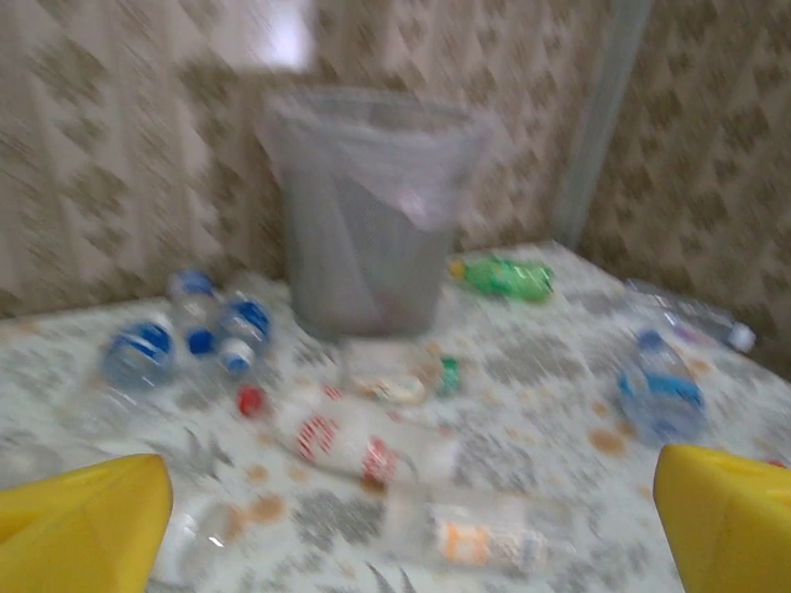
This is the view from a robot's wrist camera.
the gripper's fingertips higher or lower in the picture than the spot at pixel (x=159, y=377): lower
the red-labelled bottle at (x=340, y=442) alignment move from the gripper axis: left: 58 mm; down: 246 mm
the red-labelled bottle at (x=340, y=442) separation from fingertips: 373 mm
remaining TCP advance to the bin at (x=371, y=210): 436 mm
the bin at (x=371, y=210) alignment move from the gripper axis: left: 34 mm; down: 70 mm
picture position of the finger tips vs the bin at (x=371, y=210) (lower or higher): lower
